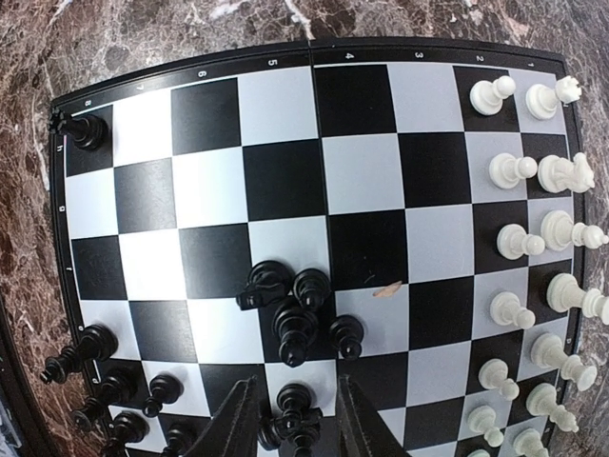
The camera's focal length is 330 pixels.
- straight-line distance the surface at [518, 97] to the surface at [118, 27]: 21.7 cm.
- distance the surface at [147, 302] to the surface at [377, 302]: 10.3 cm.
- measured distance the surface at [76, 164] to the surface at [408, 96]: 15.9 cm.
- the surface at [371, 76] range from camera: 12.6 cm.
